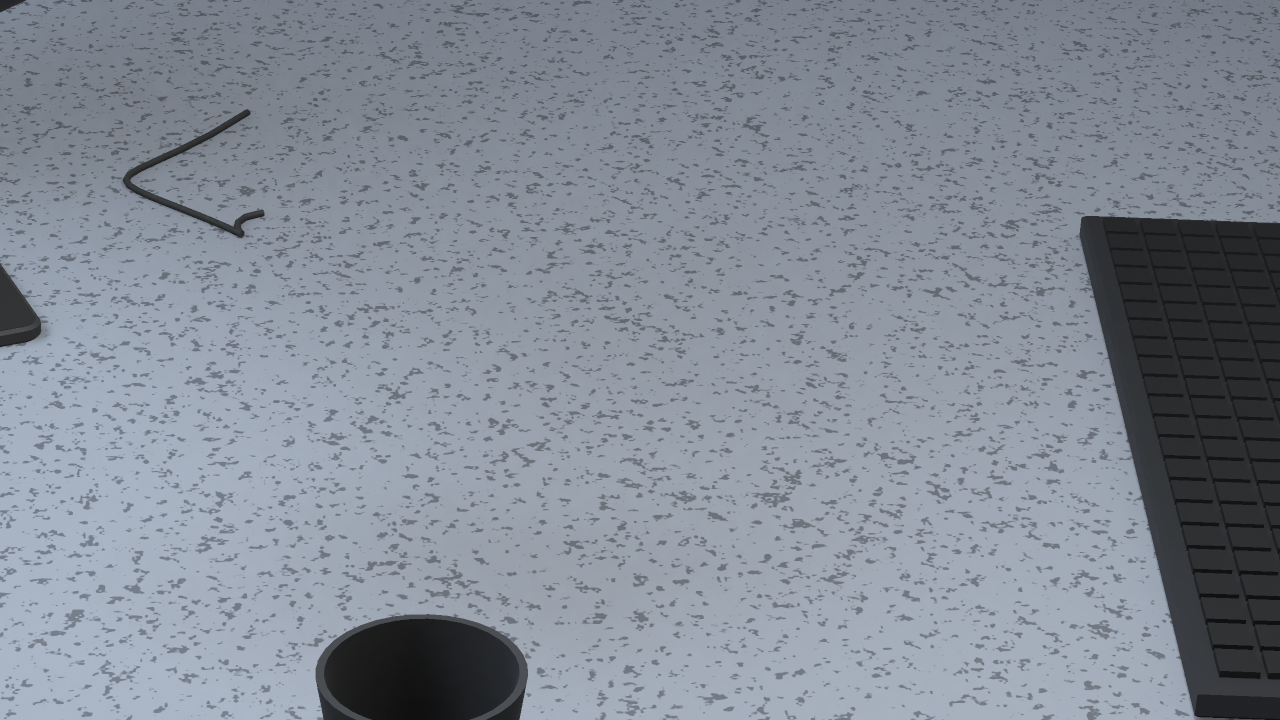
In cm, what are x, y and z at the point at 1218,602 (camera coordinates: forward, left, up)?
(127.8, -23.4, -9.8)

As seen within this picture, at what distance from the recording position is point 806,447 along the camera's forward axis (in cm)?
141.5

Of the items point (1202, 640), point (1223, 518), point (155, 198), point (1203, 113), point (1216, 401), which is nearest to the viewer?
point (1202, 640)

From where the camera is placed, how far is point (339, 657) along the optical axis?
1.122 meters

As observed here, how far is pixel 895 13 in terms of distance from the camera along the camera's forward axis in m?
1.886

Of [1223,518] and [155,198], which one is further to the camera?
[155,198]

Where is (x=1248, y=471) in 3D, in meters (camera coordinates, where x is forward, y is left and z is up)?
(1.380, -0.266, -0.049)

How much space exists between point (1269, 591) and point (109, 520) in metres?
0.485

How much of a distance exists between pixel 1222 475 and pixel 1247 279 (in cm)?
19.9

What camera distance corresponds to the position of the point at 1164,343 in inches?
58.24

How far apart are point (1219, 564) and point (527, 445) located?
31.1cm

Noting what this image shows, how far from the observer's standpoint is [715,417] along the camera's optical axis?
1.437m

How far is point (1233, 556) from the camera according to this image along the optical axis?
1316 millimetres

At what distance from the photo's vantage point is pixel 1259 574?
4.270 feet

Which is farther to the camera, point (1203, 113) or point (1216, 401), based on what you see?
point (1203, 113)

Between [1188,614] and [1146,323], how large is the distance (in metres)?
0.253

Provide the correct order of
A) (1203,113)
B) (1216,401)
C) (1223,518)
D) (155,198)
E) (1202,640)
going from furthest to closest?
(1203,113) → (155,198) → (1216,401) → (1223,518) → (1202,640)

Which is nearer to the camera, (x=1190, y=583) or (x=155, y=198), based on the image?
(x=1190, y=583)

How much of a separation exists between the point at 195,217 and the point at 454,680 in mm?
520

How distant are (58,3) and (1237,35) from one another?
27.40 inches

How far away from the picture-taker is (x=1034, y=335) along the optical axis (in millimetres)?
1519

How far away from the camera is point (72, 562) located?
130.9 centimetres

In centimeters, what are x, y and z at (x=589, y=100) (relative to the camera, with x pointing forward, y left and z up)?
(175.4, 2.8, 14.4)
